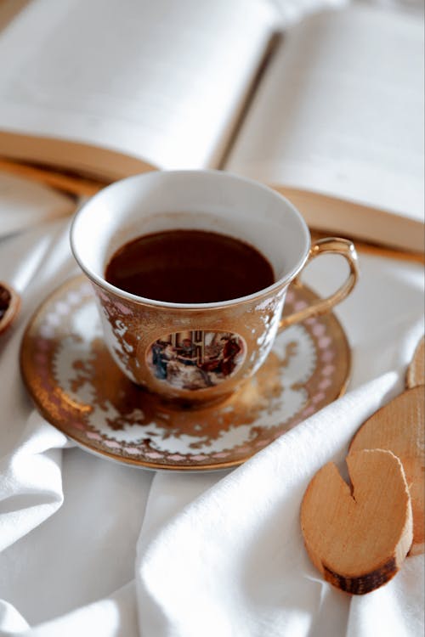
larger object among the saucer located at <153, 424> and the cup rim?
saucer
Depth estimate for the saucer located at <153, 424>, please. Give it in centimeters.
42.5
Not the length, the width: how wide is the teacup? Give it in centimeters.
9.1
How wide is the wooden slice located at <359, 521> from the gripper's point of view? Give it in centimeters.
5.0
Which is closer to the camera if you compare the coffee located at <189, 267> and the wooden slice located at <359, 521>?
wooden slice
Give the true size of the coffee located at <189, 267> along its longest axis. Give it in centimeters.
6.7
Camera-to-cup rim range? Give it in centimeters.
38.6
